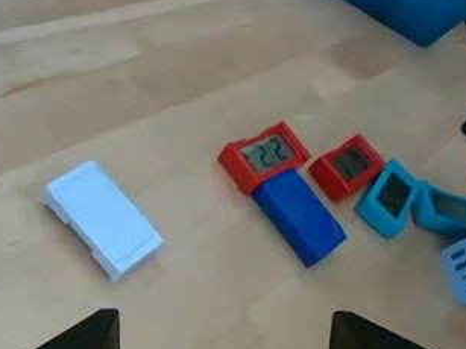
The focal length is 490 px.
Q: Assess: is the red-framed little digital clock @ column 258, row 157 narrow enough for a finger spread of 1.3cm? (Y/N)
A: N.
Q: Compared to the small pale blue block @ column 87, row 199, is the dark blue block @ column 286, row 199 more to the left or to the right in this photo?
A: right
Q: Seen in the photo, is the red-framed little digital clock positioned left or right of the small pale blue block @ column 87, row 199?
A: right
